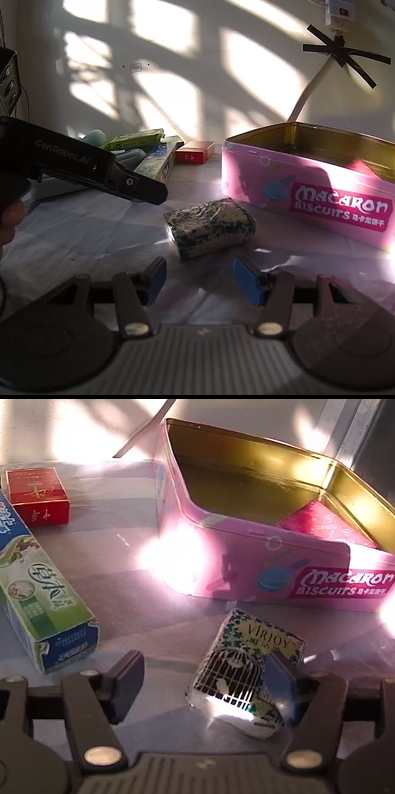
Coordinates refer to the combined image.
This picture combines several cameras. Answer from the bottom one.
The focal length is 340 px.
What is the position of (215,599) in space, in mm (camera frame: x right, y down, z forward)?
(14, 3, 266)

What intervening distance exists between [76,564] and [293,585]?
17.2cm

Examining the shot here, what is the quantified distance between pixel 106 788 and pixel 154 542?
0.266m

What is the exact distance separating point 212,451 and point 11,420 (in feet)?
0.949

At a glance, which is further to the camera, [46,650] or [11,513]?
[11,513]

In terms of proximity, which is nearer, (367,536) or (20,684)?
(20,684)

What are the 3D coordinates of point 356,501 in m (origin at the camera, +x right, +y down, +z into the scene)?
(0.242, -0.142, 0.463)

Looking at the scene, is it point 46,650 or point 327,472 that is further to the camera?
point 327,472

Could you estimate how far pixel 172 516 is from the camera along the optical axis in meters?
0.264

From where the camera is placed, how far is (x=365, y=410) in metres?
0.549

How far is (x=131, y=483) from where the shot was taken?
0.391 m

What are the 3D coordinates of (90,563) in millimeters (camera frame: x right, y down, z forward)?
(-85, -26, 259)

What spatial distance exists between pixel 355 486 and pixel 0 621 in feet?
1.610

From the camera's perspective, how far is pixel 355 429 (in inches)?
22.93

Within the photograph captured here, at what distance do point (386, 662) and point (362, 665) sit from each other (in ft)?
0.109

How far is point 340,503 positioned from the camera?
49.8 cm

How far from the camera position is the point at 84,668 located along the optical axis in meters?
0.189

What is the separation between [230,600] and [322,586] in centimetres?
7.9

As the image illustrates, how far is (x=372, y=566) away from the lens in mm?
264

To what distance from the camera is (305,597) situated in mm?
279

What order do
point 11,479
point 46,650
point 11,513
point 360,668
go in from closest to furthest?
point 46,650 < point 11,513 < point 360,668 < point 11,479

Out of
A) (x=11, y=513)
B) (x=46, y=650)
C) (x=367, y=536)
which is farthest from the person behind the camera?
(x=367, y=536)

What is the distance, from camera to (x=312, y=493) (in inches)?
20.77
